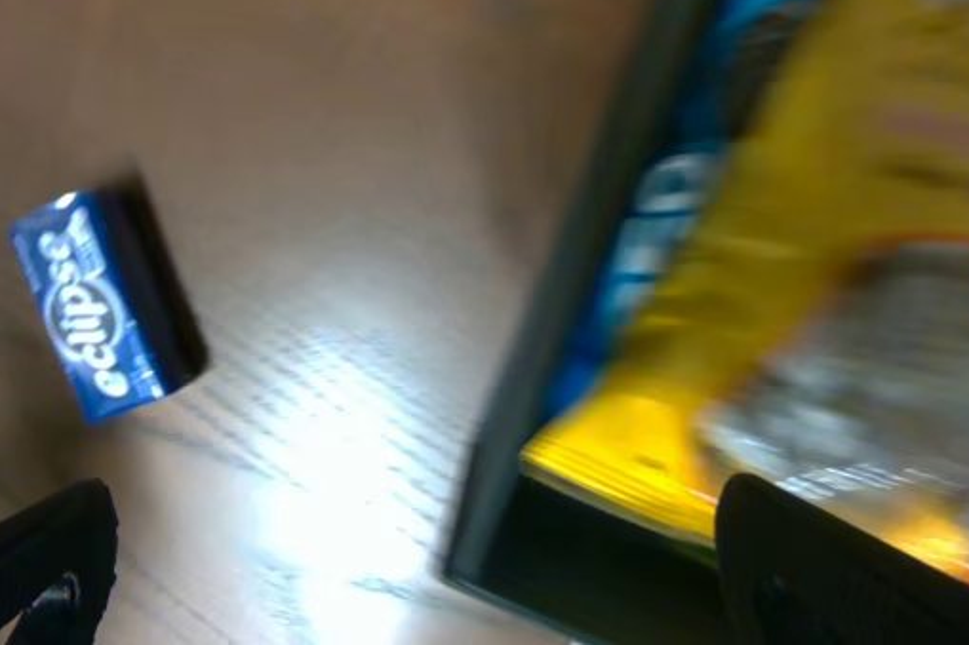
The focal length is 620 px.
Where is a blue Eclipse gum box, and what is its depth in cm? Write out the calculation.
Position in the image: (126, 337)
Endpoints: (70, 195), (150, 400)
Apparent size = sqrt((150 - 70)**2 + (400 - 195)**2) = 220 px
Actual size ~ 7.5 cm
Distance = focal length * actual size / apparent size = 620 * 7.5 / 220 = 21.1 cm
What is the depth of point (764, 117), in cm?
12.9
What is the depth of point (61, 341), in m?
0.216
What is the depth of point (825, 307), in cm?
12.7
